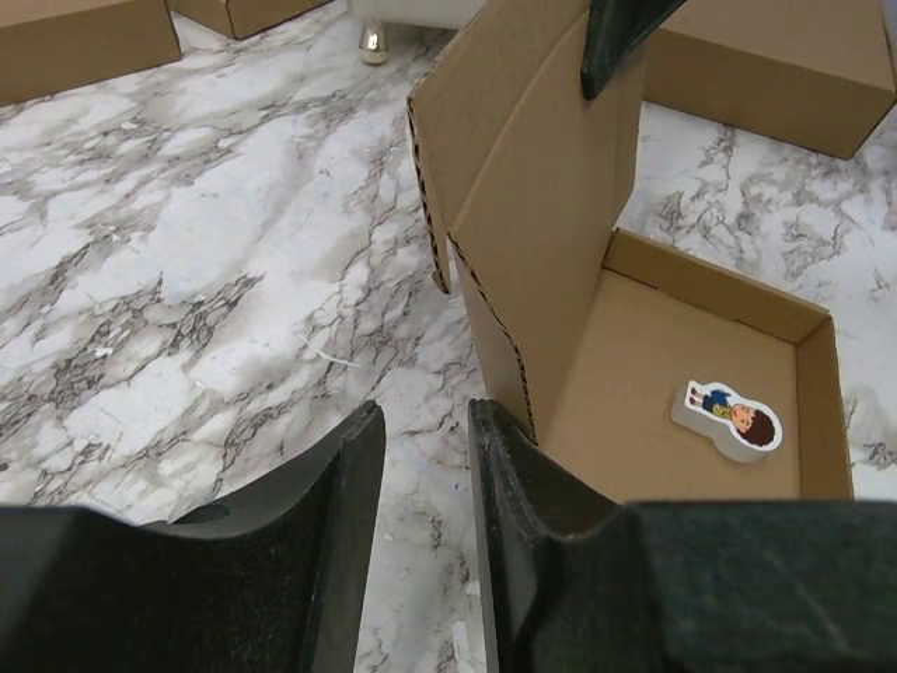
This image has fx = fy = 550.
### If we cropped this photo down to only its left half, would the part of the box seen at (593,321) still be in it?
no

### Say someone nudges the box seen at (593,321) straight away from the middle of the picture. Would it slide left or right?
right

